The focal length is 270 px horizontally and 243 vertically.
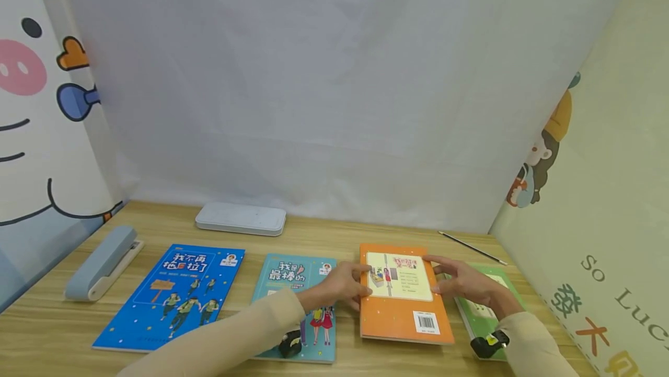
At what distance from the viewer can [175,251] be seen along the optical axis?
0.56 meters

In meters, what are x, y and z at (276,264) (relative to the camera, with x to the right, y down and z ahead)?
(-0.133, 0.176, 0.564)

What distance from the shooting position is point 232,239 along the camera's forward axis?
61.7cm

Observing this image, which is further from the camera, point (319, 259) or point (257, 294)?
point (319, 259)

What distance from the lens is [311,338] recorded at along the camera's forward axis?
1.452 feet

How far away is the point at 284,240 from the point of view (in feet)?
2.09

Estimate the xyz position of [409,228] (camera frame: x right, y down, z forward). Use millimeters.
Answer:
(201, 124, 762)

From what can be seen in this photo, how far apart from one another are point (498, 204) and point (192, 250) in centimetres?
78.5

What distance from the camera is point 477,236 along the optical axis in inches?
30.59

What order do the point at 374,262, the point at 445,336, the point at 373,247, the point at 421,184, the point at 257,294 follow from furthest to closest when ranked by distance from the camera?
the point at 421,184
the point at 373,247
the point at 374,262
the point at 257,294
the point at 445,336

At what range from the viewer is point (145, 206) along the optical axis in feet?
2.22

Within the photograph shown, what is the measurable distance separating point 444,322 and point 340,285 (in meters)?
0.20

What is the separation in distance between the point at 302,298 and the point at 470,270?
0.32 m

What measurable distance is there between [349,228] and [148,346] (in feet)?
1.55

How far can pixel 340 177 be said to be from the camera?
0.69 metres

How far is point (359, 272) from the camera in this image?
546mm

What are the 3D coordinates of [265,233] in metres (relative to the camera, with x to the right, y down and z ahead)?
(-0.180, 0.119, 0.649)

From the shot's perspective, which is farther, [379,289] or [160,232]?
[160,232]

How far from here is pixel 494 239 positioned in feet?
2.53

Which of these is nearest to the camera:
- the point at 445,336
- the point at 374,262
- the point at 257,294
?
the point at 445,336

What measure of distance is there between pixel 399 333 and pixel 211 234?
1.512 feet

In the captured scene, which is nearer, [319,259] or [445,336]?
[445,336]

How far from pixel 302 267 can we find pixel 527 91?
0.66 metres
